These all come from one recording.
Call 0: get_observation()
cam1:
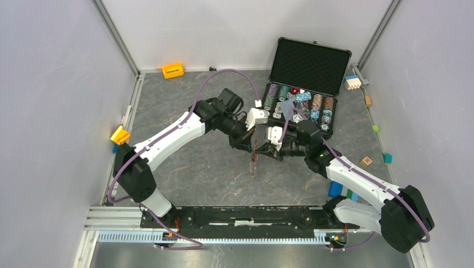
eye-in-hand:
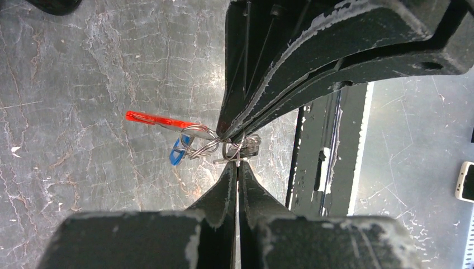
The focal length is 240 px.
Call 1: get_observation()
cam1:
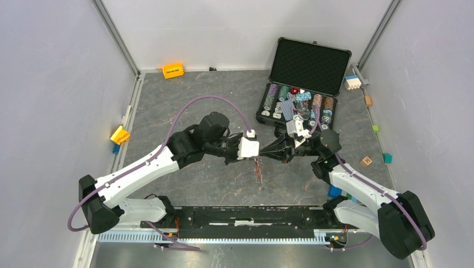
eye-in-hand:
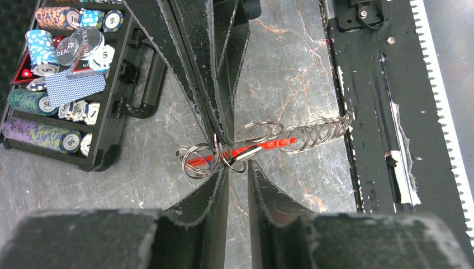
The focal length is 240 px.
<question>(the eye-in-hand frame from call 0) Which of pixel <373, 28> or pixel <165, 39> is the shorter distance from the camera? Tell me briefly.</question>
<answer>Pixel <373, 28> is in front.</answer>
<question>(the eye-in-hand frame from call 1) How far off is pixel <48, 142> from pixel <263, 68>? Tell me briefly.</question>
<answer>Looks like 357 mm.</answer>
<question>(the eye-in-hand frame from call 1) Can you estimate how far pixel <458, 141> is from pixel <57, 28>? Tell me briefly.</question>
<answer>Roughly 645 mm.</answer>
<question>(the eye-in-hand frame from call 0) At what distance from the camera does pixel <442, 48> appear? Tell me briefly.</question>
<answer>It's roughly 67 mm from the lens.</answer>
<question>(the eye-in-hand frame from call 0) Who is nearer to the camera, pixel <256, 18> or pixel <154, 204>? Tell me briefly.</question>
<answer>Pixel <256, 18>, I think.</answer>
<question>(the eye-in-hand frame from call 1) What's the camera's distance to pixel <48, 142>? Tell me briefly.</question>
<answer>Close to 373 mm.</answer>
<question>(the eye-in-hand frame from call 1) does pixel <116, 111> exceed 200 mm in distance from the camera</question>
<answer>Yes</answer>
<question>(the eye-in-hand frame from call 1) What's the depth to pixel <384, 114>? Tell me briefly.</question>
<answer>Pixel <384, 114> sits about 334 mm away.</answer>
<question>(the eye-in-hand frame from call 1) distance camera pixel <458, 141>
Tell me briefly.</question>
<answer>Around 308 mm.</answer>
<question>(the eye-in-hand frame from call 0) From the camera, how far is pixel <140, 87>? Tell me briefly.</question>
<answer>Around 283 mm.</answer>
